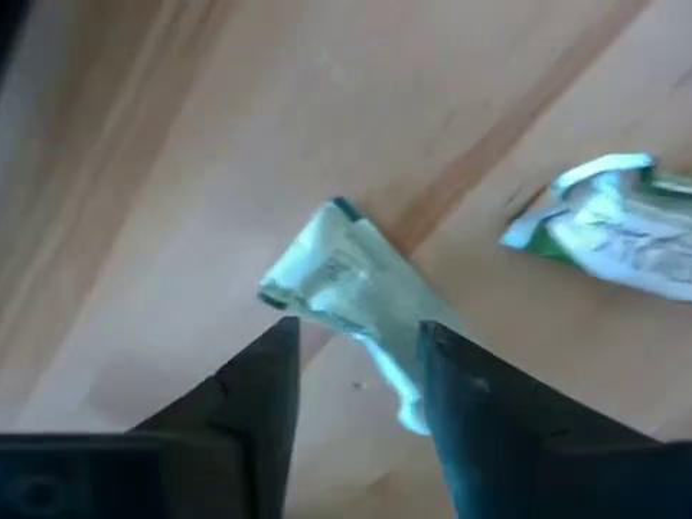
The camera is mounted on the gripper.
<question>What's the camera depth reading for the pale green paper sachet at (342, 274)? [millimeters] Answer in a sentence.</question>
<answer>The pale green paper sachet at (342, 274) appears at a camera distance of 108 millimetres.</answer>
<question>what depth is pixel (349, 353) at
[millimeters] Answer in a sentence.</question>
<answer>Pixel (349, 353) has a depth from the camera of 125 millimetres.</answer>
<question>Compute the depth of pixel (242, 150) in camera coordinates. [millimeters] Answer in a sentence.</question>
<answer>Looking through the camera, pixel (242, 150) is about 102 millimetres away.</answer>
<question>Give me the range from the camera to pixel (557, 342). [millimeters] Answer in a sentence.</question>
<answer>The camera sees pixel (557, 342) at a depth of 121 millimetres.</answer>
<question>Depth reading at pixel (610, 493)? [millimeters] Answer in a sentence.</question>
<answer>In camera coordinates, pixel (610, 493) has a depth of 47 millimetres.</answer>
